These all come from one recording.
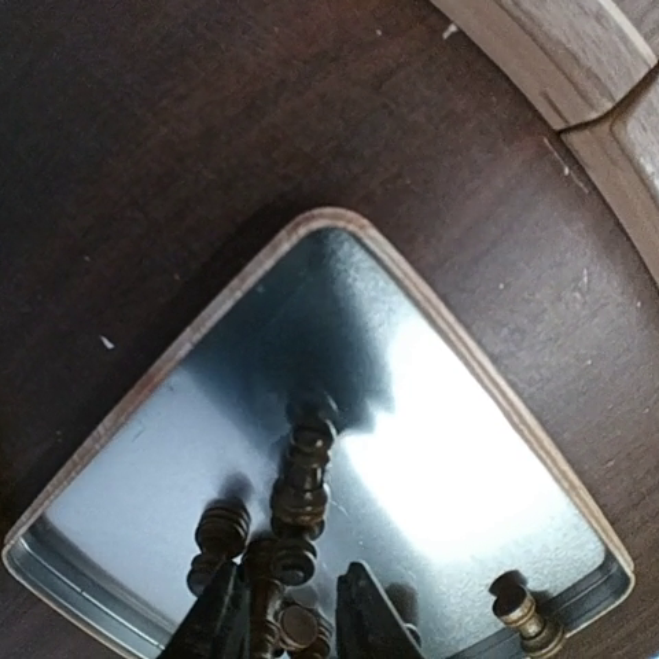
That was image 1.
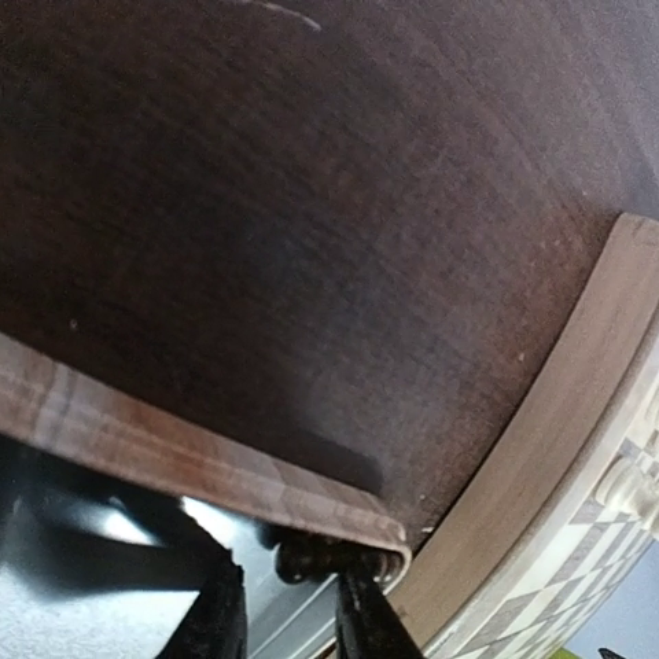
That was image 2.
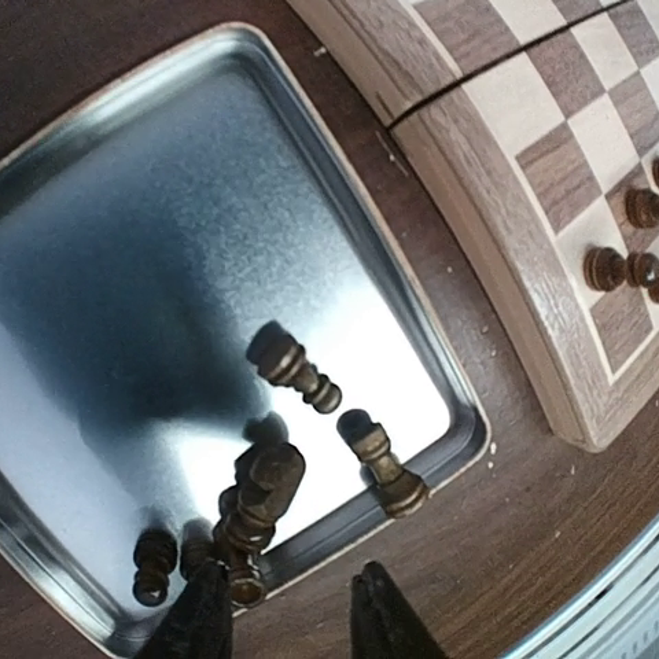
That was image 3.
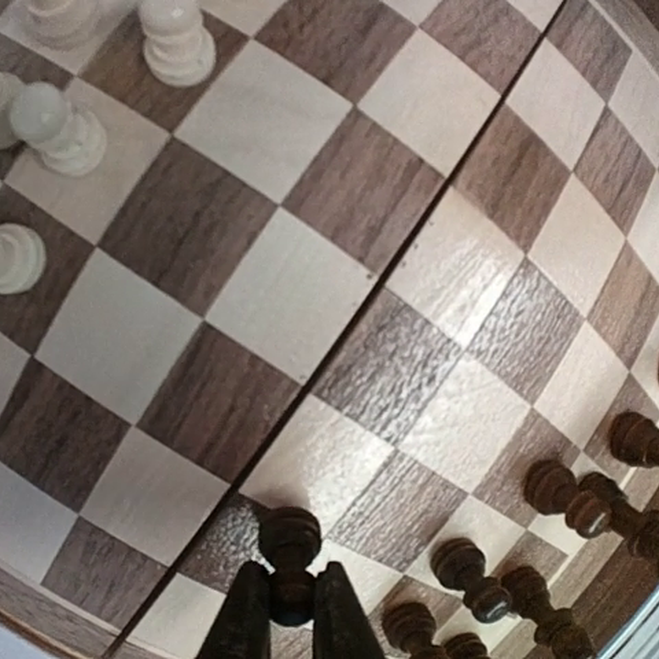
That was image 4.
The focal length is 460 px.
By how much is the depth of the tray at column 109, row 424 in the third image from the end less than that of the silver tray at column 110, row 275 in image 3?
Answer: 0.077 metres
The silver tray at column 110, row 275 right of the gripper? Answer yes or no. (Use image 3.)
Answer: No
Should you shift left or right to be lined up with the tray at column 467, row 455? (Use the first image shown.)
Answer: Right
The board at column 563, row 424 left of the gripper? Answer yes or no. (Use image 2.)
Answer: No
